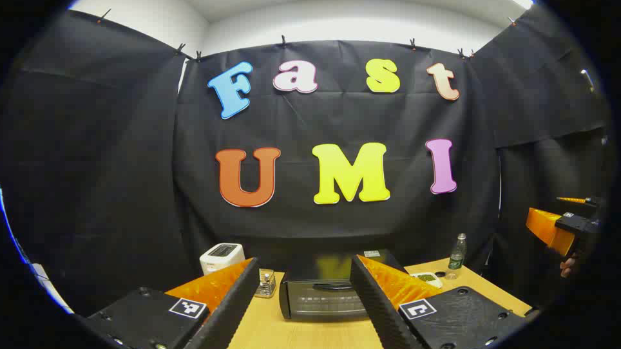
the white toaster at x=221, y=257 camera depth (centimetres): 58.4
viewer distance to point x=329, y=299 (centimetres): 41.4
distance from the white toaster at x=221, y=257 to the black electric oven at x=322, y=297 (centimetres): 36.5
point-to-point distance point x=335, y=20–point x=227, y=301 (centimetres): 153.1
